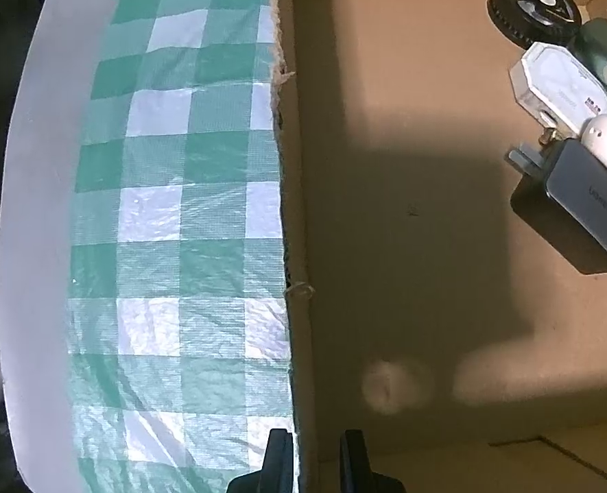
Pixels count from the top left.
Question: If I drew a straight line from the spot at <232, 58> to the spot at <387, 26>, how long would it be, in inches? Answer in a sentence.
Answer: The real-world distance between the spot at <232, 58> and the spot at <387, 26> is approximately 3.6 inches.

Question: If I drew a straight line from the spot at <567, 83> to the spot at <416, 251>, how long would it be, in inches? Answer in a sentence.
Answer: The real-world distance between the spot at <567, 83> and the spot at <416, 251> is approximately 5.5 inches.

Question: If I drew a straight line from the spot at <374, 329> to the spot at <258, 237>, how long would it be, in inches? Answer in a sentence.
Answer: The real-world distance between the spot at <374, 329> and the spot at <258, 237> is approximately 2.9 inches.

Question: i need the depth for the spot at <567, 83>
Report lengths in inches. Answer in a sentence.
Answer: Looking through the camera, the spot at <567, 83> is about 7.8 inches away.

